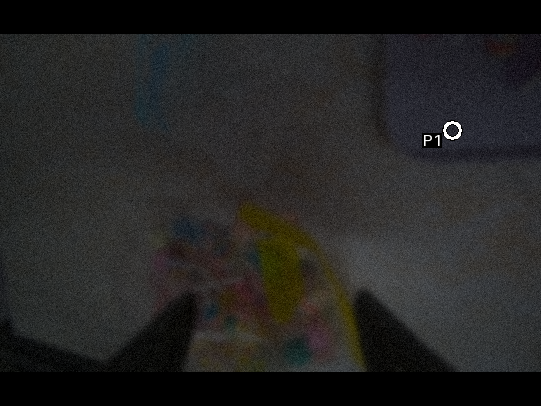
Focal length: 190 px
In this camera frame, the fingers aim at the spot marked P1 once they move up.
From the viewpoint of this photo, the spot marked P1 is 129 mm away.
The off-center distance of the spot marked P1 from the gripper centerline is 124 mm to the right.
